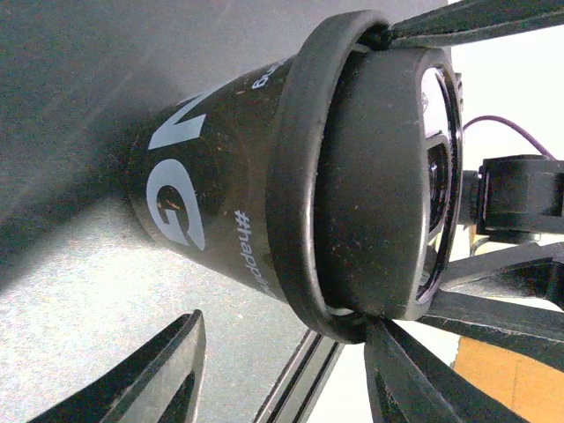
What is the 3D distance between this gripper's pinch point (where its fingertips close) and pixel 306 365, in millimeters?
171

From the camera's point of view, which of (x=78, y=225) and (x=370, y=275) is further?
(x=78, y=225)

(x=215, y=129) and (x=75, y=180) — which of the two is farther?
(x=75, y=180)

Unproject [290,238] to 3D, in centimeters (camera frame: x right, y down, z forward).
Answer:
(0.1, 0.5, 6.9)

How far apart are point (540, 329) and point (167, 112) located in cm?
13.1

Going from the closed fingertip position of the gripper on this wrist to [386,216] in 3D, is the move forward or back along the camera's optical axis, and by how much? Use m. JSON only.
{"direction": "back", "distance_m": 0.030}

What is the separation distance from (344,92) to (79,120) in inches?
3.79

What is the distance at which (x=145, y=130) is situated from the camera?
128mm

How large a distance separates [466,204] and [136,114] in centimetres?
34.1

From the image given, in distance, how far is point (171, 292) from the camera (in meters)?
0.15

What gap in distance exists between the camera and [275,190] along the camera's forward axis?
6.9cm

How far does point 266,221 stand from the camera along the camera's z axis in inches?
2.89

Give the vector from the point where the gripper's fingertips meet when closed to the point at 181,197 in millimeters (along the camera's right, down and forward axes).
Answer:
(-30, -38, 4)

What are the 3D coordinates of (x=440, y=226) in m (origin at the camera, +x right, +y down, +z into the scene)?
(0.047, 0.004, 0.102)

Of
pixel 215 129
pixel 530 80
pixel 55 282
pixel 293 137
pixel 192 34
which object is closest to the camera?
pixel 293 137

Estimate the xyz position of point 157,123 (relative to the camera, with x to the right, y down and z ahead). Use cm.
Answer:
(-4.4, -3.2, 12.1)

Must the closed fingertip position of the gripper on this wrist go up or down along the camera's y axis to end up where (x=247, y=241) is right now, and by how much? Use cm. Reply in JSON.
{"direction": "up", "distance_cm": 2.7}

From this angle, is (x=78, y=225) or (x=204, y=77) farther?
(x=204, y=77)

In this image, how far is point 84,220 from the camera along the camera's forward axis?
0.12 metres

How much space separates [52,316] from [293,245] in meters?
0.10

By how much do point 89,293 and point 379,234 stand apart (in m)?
0.11

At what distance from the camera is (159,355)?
0.220ft

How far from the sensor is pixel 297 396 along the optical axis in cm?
24.3

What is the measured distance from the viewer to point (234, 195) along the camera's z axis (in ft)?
0.27

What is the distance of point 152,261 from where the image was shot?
146 millimetres

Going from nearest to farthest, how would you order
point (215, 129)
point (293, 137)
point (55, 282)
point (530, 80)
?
1. point (293, 137)
2. point (215, 129)
3. point (55, 282)
4. point (530, 80)

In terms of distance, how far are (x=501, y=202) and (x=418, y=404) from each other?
12.95 inches
